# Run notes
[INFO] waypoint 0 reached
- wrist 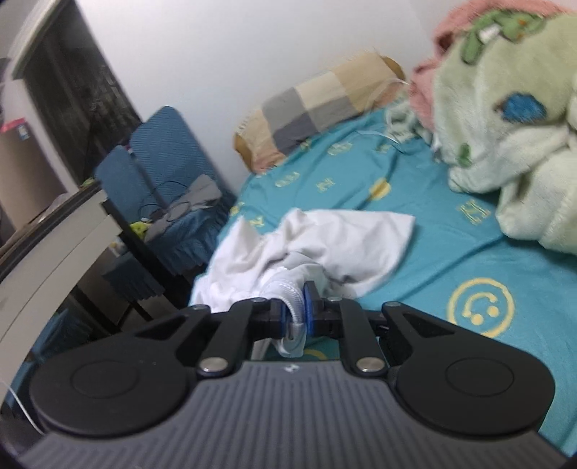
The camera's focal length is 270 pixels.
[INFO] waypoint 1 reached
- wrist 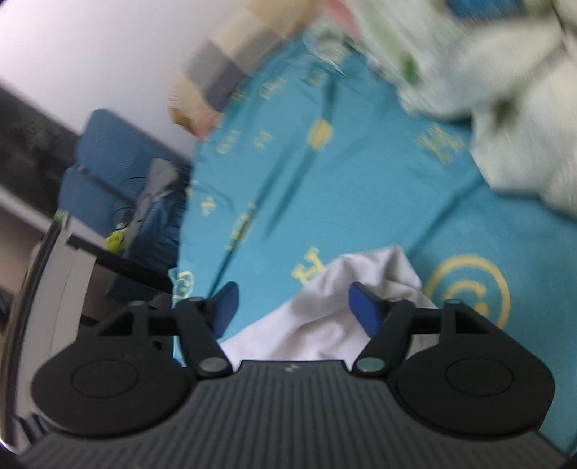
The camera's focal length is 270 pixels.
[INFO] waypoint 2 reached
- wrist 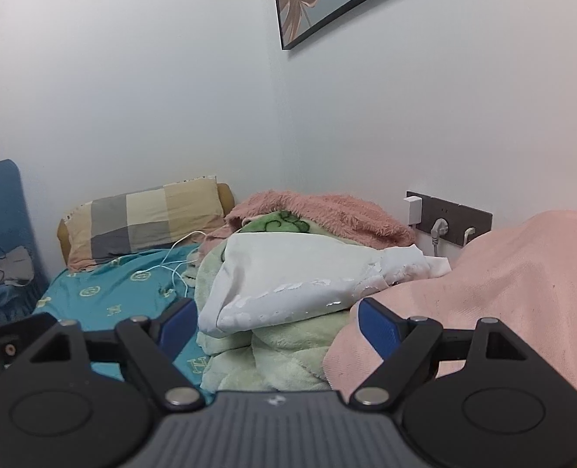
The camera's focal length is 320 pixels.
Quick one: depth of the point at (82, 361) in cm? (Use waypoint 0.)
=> 4.6 cm, roughly.
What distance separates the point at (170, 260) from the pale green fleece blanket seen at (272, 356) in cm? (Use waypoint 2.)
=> About 82.0 cm, straight-line.
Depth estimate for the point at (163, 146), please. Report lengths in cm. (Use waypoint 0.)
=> Looks like 129.4 cm.
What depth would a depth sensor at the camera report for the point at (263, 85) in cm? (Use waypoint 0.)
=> 116.1 cm.
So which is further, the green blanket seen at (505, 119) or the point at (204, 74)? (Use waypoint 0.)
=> The point at (204, 74).
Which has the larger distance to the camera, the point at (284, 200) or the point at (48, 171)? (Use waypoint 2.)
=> I think the point at (48, 171).
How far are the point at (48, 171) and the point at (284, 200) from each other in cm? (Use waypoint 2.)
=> Just about 128.5 cm.
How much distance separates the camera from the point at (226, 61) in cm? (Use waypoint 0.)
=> It's about 110.9 cm away.
